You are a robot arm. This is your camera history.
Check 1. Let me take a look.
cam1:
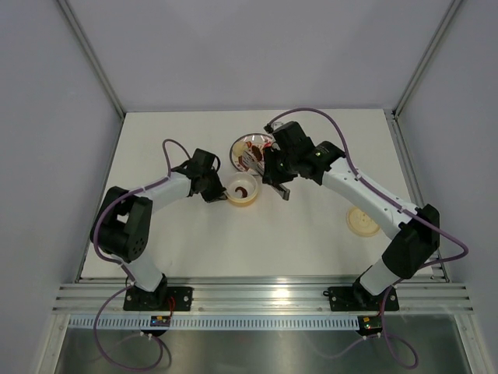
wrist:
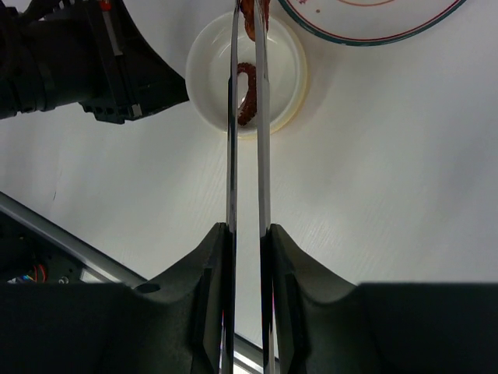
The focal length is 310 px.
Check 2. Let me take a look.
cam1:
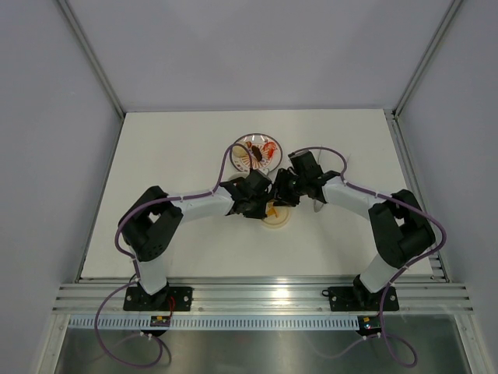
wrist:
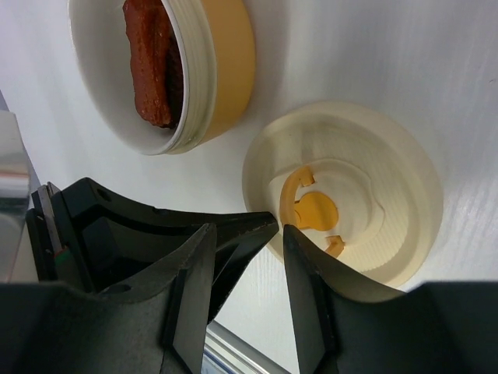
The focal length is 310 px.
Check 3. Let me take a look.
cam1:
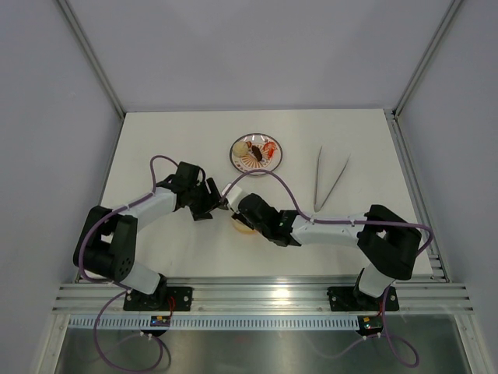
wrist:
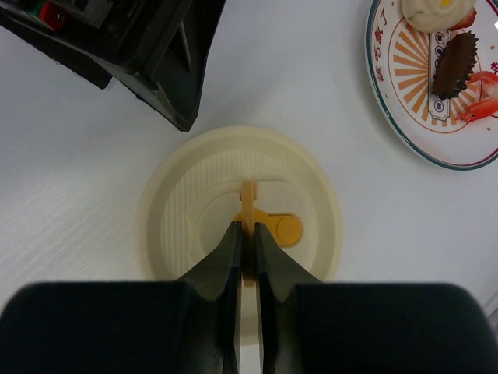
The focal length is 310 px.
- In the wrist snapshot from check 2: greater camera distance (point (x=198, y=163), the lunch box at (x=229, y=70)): Point (x=198, y=163)
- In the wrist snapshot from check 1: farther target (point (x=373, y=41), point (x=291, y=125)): Point (x=291, y=125)
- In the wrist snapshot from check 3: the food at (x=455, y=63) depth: 278 millimeters
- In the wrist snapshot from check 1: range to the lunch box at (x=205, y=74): 302 millimeters
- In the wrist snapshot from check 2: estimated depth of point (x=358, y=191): 160 millimeters
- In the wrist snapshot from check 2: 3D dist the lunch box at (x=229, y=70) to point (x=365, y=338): 143 millimeters
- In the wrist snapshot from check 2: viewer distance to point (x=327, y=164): 164 millimeters
